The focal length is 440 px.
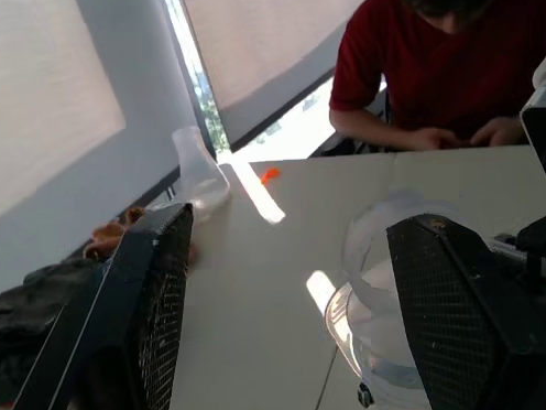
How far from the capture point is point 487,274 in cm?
7.3

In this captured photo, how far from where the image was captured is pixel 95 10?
2.852 feet

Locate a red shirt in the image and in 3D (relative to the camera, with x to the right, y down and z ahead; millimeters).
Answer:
(480, 50), at (431, -323, 914)

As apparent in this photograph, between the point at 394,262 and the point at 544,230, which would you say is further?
the point at 544,230

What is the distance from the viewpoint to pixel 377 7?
3.237ft

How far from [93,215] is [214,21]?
61.3 cm

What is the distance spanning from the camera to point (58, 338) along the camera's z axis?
0.061m

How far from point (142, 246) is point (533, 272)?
143mm

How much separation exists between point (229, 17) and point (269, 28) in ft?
0.586

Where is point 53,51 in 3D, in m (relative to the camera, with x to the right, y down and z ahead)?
(-0.422, -0.296, 0.799)

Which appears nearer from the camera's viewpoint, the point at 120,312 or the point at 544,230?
the point at 120,312

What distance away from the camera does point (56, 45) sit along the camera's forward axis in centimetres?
80.3

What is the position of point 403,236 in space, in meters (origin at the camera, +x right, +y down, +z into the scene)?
(0.028, 0.007, 0.097)

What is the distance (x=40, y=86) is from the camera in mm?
783

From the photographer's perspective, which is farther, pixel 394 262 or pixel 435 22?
pixel 435 22

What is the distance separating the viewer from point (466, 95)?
38.19 inches

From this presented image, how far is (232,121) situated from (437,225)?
4.006ft

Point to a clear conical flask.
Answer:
(195,173)

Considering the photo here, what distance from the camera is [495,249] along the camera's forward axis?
6.72 inches
